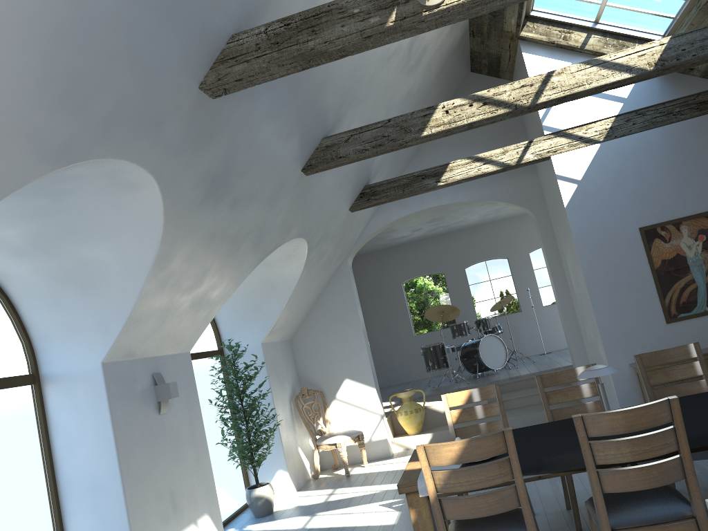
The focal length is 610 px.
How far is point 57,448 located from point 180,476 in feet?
3.28

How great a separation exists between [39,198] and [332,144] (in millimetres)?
2489

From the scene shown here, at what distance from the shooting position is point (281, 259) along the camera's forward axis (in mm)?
6878

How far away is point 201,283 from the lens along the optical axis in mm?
4904

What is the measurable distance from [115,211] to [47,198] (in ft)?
1.28

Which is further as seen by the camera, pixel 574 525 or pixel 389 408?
pixel 389 408

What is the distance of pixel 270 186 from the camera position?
194 inches

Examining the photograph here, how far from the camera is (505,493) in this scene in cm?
290

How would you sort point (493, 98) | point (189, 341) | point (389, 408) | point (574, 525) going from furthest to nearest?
1. point (389, 408)
2. point (189, 341)
3. point (493, 98)
4. point (574, 525)

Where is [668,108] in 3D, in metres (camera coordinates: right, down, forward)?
(3.38, -1.69, 6.60)

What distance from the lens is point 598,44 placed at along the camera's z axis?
6.68 meters

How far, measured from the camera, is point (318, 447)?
7806 mm

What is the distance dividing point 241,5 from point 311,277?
15.0 feet

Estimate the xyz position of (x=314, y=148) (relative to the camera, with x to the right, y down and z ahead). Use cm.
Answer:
(-34, -100, 525)

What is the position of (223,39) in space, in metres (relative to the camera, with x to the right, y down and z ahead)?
(-0.70, -1.22, 3.30)

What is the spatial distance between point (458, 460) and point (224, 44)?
247 cm

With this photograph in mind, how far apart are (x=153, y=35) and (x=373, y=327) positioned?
1105cm

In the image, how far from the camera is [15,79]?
7.70 feet

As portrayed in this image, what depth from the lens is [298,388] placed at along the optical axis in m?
8.32

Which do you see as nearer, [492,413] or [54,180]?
[54,180]

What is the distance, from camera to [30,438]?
13.7 ft

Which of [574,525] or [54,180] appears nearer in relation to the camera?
[54,180]

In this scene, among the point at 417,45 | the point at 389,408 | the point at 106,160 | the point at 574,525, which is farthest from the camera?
the point at 389,408
